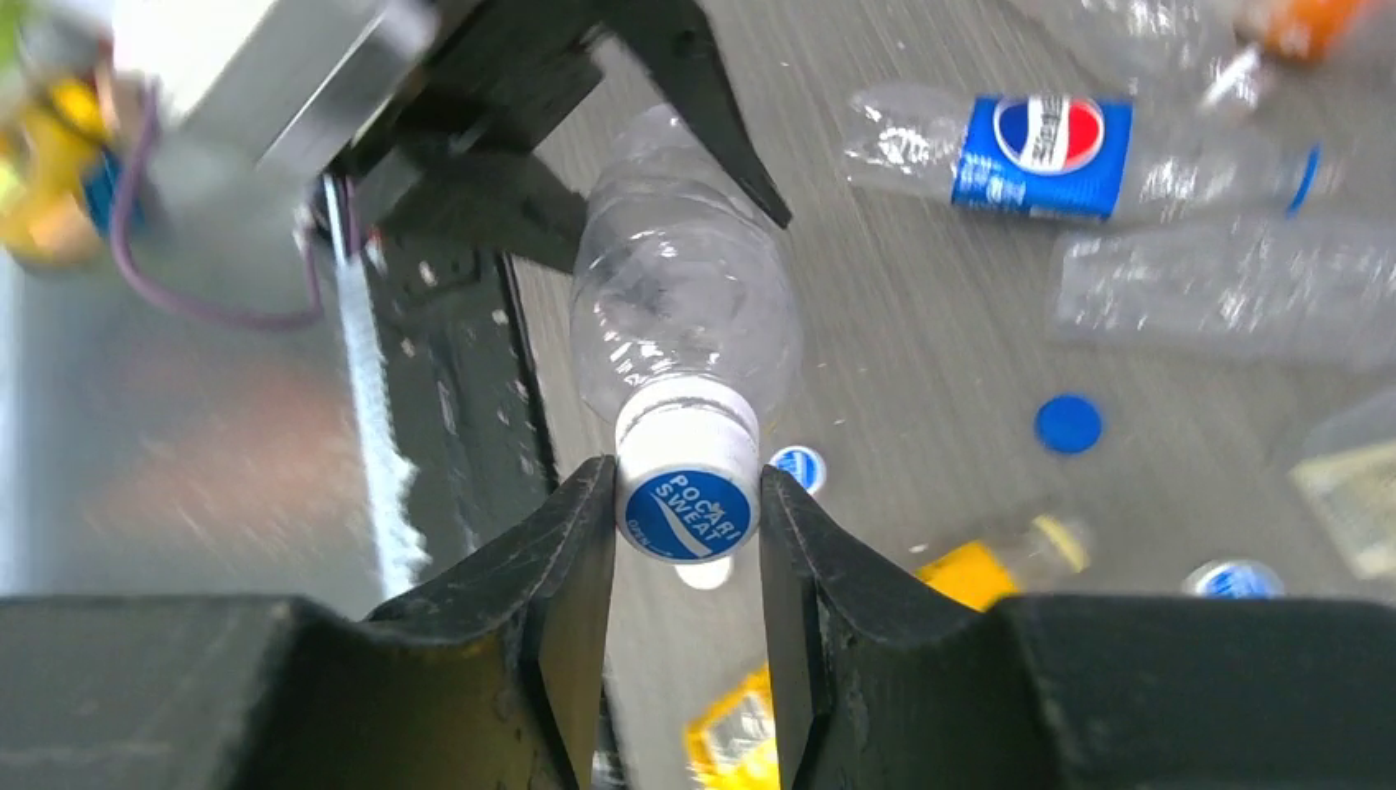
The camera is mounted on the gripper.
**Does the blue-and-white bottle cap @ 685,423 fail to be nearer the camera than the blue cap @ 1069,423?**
no

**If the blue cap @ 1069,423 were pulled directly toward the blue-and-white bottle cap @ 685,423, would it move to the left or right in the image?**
left

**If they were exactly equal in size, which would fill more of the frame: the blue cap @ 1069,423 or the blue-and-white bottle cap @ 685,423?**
the blue-and-white bottle cap

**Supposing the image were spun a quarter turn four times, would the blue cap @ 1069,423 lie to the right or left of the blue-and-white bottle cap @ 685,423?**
right

